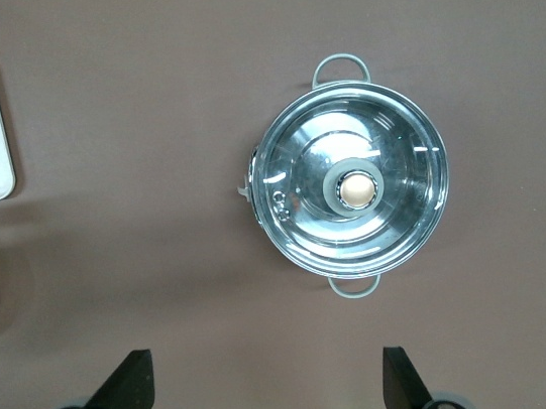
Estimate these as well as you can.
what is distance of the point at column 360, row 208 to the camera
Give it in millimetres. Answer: Somewhere near 425 millimetres.
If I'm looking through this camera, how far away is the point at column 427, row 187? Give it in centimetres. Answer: About 48.6 centimetres from the camera.
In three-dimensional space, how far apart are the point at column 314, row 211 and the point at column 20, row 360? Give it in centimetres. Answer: That's roughly 55.8 centimetres.
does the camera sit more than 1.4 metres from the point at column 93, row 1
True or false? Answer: False.
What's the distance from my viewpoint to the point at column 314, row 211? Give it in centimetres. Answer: Roughly 55.1 centimetres.
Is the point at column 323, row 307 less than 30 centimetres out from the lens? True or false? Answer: False.
